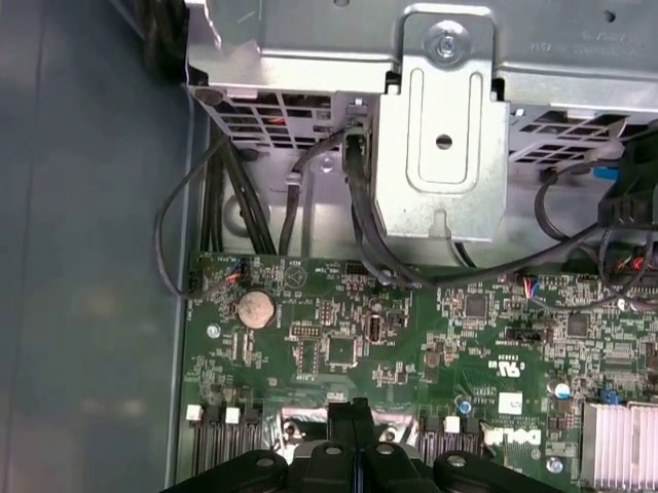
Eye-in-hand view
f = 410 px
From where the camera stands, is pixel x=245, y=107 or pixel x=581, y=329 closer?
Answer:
pixel x=245, y=107
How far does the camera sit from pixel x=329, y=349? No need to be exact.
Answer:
roughly 229 millimeters
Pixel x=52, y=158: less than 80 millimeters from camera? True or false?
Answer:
false
